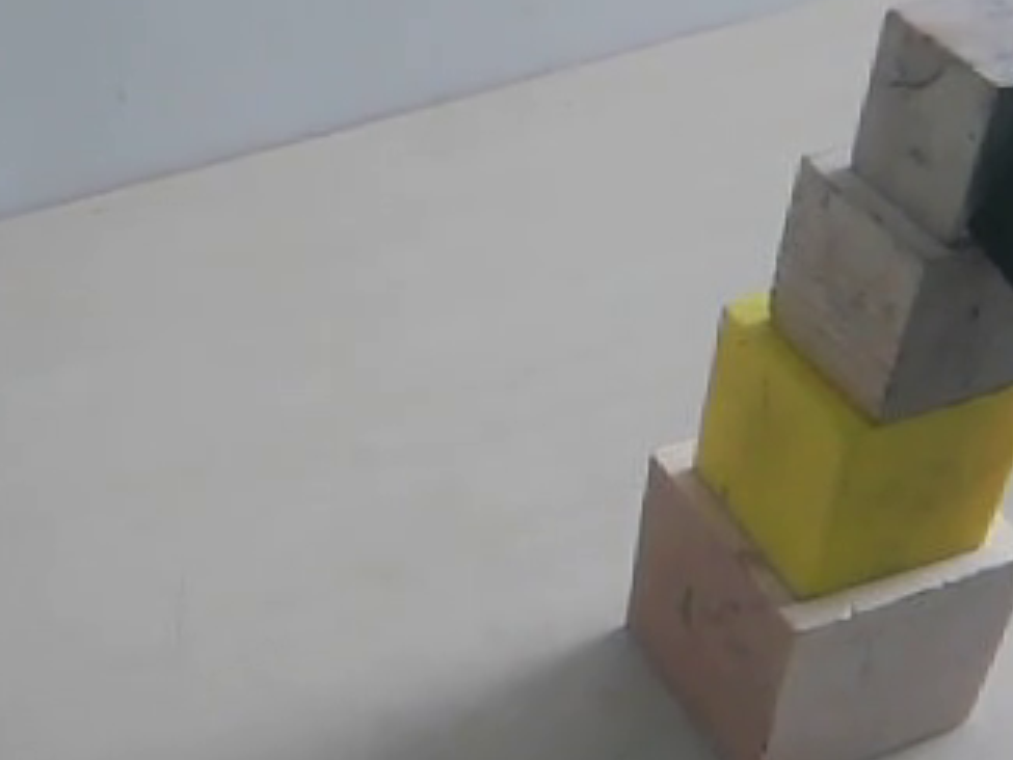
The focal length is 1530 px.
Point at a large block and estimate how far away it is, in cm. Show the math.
Pixel: (830, 646)
Edges: (631, 598), (982, 684)
Size in the image = √((982 - 631)² + (684 - 598)²) = 361 px
True size ≈ 10.9 cm
Distance = focal length · true size / size in the image = 1530 · 10.9 / 361 = 46.2 cm
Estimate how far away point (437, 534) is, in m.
0.550
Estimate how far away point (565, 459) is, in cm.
57.7
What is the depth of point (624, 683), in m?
0.502
